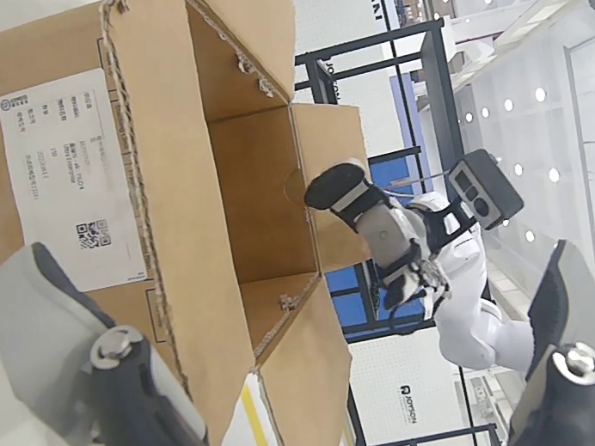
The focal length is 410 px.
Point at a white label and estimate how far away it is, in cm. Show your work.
Location: (64, 159)
Edges: (47, 81), (92, 290)
Size in pixels = √((92 − 47)² + (290 − 81)²) = 214 px
Real size ≈ 12.8 cm
Distance = focal length × real size / size in pixels = 410 × 12.8 / 214 = 24.5 cm
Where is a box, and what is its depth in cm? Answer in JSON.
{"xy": [133, 131], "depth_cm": 11.9}
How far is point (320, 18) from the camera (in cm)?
305.5
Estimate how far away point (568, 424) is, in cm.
7.0
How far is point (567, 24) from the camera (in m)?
5.185
